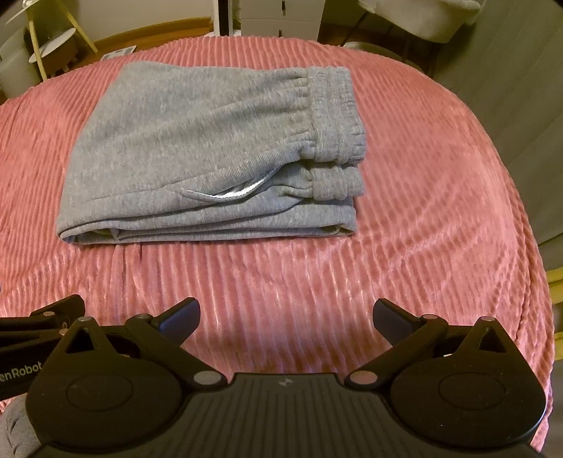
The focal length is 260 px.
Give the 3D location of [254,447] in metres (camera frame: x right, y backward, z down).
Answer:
(-0.005, -0.035, 0.039)

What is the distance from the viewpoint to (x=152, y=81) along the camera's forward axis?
282mm

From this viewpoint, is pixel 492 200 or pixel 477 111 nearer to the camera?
pixel 492 200

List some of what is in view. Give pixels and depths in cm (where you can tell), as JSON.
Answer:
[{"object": "pink ribbed blanket", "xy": [424, 218], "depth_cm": 30.1}, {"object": "pale chair", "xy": [417, 15]}]

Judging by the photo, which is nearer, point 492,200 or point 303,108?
point 303,108

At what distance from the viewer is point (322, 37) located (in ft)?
4.32

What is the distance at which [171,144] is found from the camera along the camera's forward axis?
26.7cm

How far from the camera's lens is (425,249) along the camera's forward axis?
0.939ft

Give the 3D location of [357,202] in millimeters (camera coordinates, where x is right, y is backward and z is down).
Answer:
(87, -297, -31)

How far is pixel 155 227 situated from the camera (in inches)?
9.04

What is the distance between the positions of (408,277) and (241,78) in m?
0.32

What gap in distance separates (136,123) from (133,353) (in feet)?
0.97

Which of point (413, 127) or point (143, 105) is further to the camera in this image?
point (413, 127)

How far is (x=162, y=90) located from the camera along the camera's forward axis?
282 millimetres

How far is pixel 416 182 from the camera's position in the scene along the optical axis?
32.2cm

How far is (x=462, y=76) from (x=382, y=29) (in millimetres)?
543

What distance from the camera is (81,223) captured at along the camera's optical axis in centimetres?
20.6

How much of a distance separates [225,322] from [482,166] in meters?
0.47
